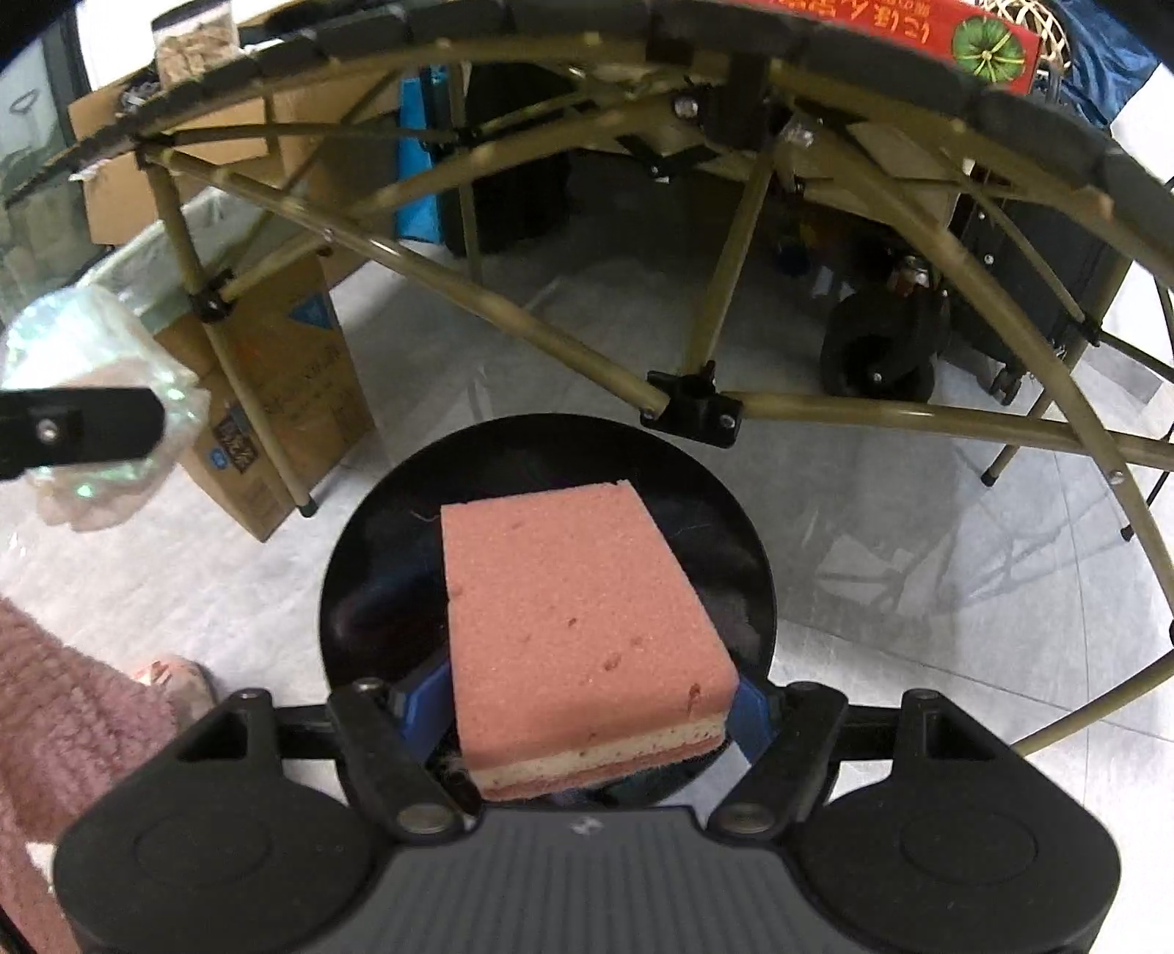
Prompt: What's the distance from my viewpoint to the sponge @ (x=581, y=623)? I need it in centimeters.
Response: Maybe 13.0 cm.

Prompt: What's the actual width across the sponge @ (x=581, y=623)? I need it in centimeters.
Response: 6.3 cm or so.

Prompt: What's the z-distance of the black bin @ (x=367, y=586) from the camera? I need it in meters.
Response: Approximately 0.270 m.

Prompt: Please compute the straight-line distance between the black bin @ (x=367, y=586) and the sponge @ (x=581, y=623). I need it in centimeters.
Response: About 18.1 cm apart.

